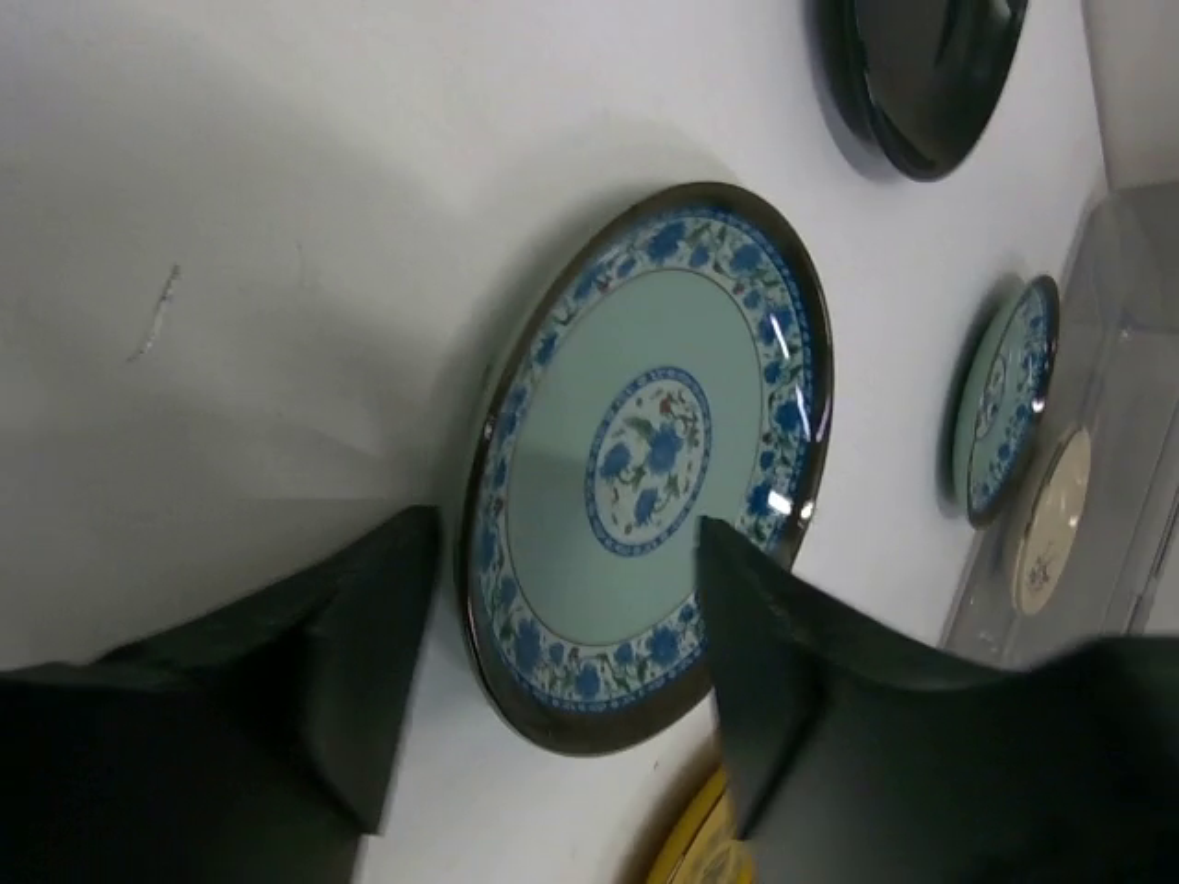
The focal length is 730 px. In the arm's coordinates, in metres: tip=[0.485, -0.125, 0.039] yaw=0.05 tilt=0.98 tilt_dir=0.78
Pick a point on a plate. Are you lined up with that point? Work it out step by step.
Plate: at (660, 400)
Spot straight below the gripper: (508, 510)
Error right in the image ≈ 0.054 m
Error up in the image ≈ 0.015 m
Image right, in the arm's axes = (cos(yaw), sin(yaw)) = (cos(0.05), sin(0.05)) = (0.999, 0.050)
Image up, in the arm's axes = (-sin(yaw), cos(yaw)) = (-0.050, 0.999)
Move = error right * image right + error up * image up = 0.054 * (0.999, 0.050) + 0.015 * (-0.050, 0.999) = (0.053, 0.018) m
Goal = tip + move = (0.485, -0.125) + (0.053, 0.018) = (0.538, -0.107) m
Distance to move = sqrt(0.053^2 + 0.018^2) = 0.056 m
Lined up (within 0.02 m)? 0.056 >= 0.02, so no
